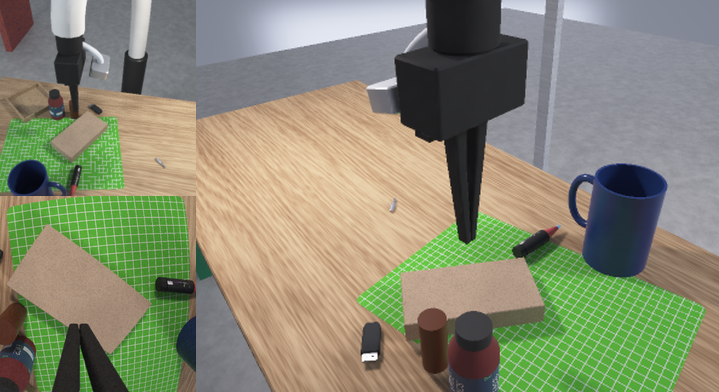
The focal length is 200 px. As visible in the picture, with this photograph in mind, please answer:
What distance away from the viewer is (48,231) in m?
0.187

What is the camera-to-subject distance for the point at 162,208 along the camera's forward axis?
0.226m

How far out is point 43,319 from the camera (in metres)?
0.231

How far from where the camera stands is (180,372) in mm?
291

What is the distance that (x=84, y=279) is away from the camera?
0.669ft

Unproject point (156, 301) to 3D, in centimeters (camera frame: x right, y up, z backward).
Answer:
(7.7, -1.0, -25.2)

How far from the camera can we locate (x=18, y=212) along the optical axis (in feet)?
0.650

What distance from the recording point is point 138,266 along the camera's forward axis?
0.237 metres

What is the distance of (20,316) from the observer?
19.5 cm

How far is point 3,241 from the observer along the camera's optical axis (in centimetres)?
20.2
